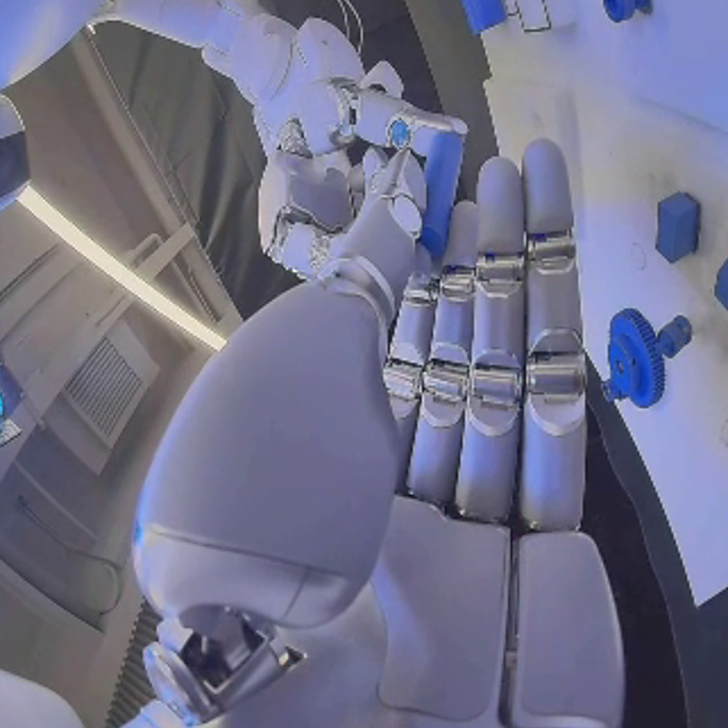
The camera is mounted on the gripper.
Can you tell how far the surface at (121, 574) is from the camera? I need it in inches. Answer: 50.3 in, roughly.
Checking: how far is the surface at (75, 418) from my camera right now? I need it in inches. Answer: The surface at (75, 418) sits about 57.8 in away.
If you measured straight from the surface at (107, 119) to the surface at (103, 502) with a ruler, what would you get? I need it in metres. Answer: I get 2.047 m.
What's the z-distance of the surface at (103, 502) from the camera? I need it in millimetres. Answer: The camera is 1483 mm from the surface at (103, 502).
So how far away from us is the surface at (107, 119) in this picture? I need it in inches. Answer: Depth: 54.0 in.
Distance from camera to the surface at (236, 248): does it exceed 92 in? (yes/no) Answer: No.
